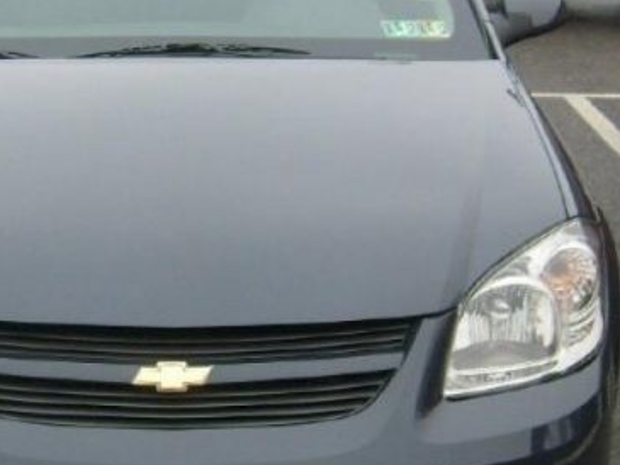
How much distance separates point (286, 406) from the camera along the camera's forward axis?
8.65 feet

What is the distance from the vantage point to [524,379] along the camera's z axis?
9.19ft

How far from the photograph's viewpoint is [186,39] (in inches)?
148

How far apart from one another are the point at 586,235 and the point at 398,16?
1104mm

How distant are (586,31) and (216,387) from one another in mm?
8940

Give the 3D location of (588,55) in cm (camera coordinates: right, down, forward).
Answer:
(182, -116, 1009)

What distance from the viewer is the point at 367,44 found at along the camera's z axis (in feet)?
12.5

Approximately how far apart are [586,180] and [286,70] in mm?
3264

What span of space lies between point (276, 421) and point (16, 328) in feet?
1.59

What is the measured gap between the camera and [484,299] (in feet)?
9.23

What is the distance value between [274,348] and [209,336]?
116 millimetres

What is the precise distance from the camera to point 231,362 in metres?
2.64

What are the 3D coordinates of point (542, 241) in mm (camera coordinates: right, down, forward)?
(443, 18, 2941)

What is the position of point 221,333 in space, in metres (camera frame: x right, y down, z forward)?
(-0.15, 0.18, 2.64)

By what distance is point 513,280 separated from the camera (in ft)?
9.37

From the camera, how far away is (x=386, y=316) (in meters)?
2.71

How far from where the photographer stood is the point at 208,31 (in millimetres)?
3825
